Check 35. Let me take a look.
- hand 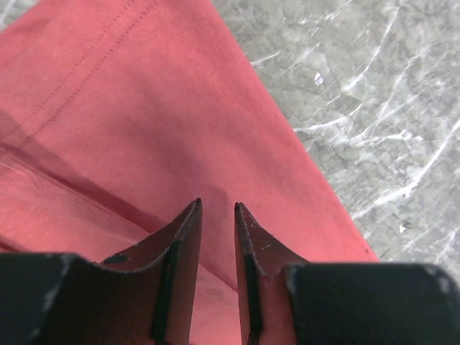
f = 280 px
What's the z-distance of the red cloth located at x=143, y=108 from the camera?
approximately 145 mm
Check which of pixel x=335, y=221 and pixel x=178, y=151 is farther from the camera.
pixel x=335, y=221
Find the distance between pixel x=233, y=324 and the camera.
approximately 219 mm
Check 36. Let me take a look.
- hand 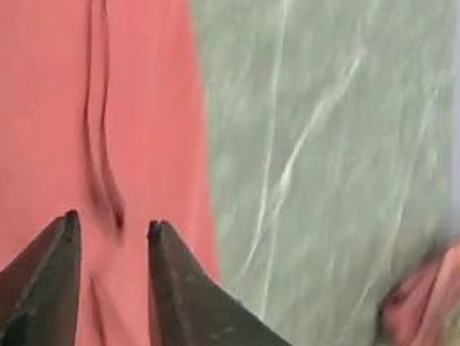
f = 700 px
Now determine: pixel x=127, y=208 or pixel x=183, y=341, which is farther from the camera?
pixel x=127, y=208
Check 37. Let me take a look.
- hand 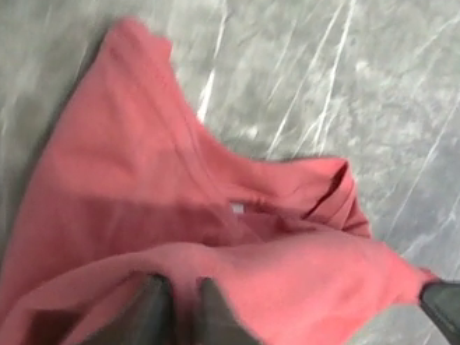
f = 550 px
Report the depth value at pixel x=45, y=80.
approximately 188 mm
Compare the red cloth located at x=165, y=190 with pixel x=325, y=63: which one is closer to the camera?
the red cloth located at x=165, y=190
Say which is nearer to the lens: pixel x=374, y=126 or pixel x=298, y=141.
pixel x=298, y=141
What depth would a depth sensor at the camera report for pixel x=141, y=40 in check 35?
approximately 135 mm
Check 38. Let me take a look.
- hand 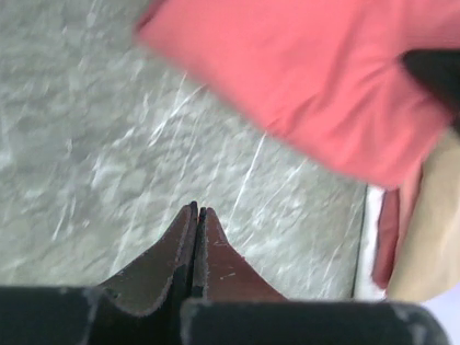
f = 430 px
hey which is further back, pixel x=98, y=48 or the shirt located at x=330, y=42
the shirt located at x=330, y=42
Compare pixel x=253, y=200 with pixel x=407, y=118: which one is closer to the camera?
pixel x=407, y=118
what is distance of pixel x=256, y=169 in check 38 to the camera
approximately 386 mm
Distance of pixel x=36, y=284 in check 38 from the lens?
approximately 270 mm
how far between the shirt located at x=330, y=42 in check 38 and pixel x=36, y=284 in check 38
approximately 259 mm
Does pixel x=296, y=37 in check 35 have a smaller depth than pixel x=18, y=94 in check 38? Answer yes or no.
yes
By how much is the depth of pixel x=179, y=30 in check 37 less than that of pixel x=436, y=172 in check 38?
239 mm
